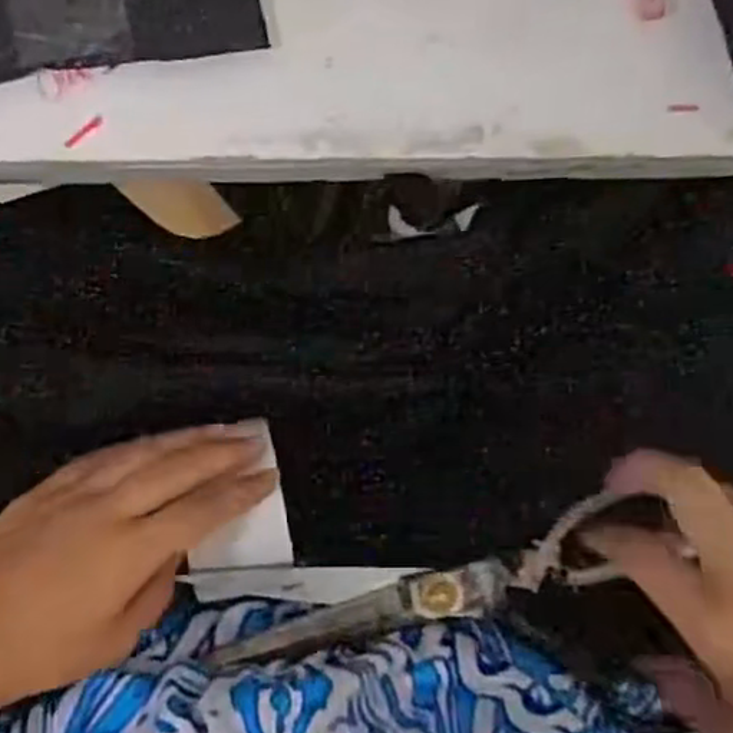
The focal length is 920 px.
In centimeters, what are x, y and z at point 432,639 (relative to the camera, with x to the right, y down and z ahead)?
(2.6, 11.7, 42.2)

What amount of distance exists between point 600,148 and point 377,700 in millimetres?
253

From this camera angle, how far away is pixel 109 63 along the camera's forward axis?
1.186ft

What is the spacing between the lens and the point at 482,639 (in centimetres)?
43.7

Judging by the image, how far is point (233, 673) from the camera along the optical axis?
0.39m

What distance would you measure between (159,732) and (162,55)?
0.27m

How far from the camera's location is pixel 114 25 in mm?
356

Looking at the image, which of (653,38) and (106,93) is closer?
(106,93)

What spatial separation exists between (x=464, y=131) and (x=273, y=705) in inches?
9.80

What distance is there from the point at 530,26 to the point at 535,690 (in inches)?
11.42

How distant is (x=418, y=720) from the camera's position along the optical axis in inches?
15.75

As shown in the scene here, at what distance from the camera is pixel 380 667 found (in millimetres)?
401

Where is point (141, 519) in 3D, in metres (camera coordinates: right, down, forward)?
(-0.093, 0.061, 0.373)

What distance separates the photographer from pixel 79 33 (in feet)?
1.16

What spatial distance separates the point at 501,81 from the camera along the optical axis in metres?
0.41

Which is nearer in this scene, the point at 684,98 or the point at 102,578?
the point at 102,578

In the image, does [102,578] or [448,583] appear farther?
[448,583]

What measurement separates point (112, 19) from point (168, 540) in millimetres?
215

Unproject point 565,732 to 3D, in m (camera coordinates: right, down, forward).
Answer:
(0.082, 0.154, 0.427)

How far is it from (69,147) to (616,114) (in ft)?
0.78

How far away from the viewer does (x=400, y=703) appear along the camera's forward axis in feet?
1.31
